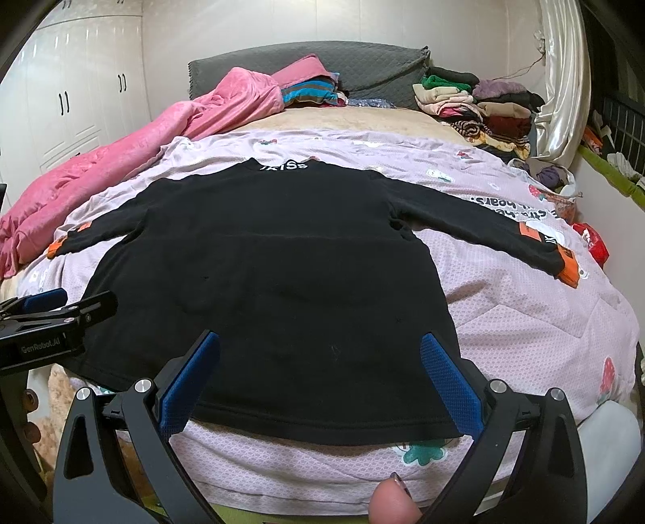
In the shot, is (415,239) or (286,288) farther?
(415,239)

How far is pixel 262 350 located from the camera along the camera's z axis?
180 millimetres

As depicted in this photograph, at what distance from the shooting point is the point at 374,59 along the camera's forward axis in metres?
1.48

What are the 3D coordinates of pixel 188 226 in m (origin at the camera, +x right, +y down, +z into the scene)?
(-0.187, -0.054, 0.310)

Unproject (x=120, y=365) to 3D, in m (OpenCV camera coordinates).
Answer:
(-0.187, 0.094, 0.159)

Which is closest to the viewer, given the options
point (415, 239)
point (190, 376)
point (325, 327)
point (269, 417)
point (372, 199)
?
point (190, 376)

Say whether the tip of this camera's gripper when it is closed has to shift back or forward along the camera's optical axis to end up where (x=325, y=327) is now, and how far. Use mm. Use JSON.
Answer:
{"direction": "forward", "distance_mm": 64}

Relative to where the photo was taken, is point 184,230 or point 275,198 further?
point 275,198

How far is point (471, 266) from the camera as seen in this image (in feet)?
0.77

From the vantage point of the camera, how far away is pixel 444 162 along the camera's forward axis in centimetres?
54.3

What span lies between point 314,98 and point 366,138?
113.1cm

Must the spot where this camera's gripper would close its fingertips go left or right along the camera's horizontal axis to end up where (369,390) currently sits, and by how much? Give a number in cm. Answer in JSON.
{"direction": "right", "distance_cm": 3.3}

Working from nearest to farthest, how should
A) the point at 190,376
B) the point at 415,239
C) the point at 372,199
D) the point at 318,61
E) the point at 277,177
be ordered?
the point at 190,376 < the point at 415,239 < the point at 372,199 < the point at 277,177 < the point at 318,61

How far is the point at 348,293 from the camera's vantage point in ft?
0.71

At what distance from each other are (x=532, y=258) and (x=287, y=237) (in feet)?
1.09

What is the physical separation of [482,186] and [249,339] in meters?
0.54

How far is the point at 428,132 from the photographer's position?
90.7cm

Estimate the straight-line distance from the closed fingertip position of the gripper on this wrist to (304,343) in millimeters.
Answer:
61

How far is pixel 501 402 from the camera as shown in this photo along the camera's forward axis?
0.172 ft

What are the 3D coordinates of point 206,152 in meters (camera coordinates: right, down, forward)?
(-0.314, -0.308, 0.578)

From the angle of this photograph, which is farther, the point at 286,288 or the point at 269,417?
the point at 286,288

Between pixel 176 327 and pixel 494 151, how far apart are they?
191.9 centimetres

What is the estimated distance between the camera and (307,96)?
1430 mm

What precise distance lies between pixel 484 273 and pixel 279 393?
23.2 cm

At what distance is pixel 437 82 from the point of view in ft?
4.03

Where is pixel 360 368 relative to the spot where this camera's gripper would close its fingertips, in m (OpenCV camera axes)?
(0.028, 0.039, 0.038)

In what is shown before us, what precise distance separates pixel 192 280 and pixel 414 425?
0.24m
